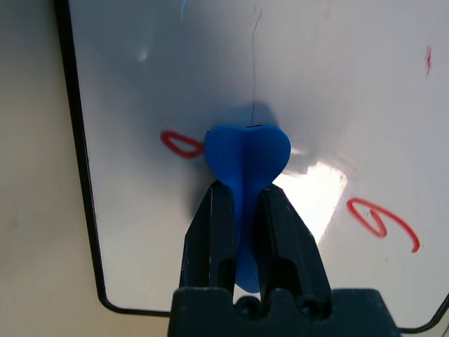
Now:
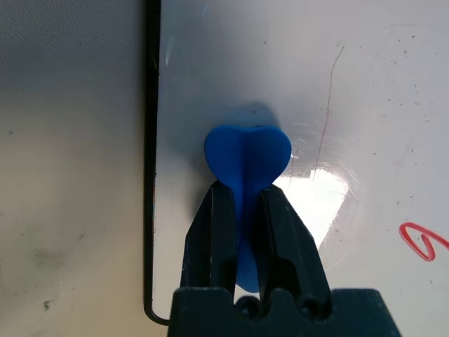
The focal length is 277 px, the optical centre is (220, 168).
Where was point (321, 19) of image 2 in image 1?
out of view
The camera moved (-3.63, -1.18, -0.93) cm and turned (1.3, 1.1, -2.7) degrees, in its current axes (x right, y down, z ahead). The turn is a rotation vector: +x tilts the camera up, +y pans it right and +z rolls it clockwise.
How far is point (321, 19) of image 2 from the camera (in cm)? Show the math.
Match in image 1: out of view, so can't triangulate
Depth ≈ 10.5 cm
